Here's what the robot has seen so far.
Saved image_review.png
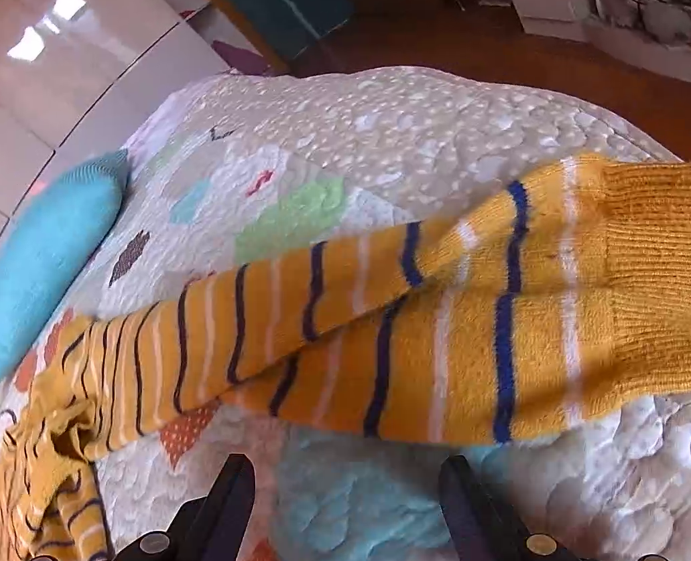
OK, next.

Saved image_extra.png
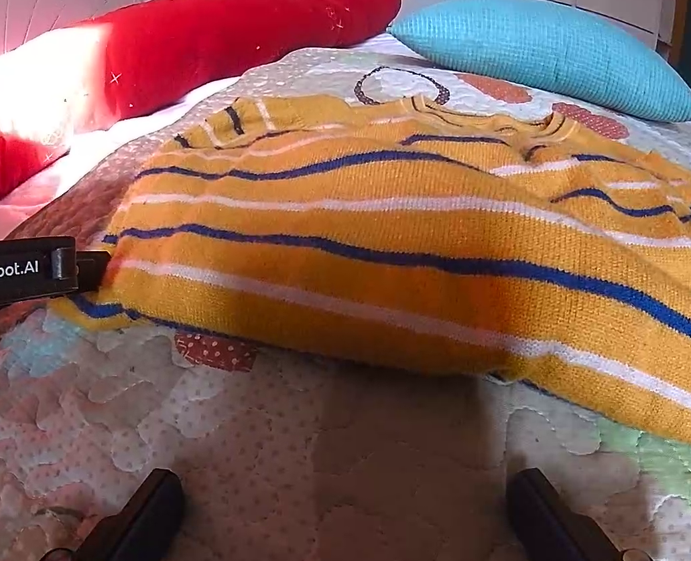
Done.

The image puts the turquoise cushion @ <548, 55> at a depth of 17.1 inches.
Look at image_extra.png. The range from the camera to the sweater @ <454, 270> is 4.6 inches.
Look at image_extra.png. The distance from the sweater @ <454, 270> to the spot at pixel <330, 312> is 1.5 inches.
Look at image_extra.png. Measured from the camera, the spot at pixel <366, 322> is 4.7 inches away.
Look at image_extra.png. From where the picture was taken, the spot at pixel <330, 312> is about 4.8 inches away.
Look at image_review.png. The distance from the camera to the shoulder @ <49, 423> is 9.7 inches.
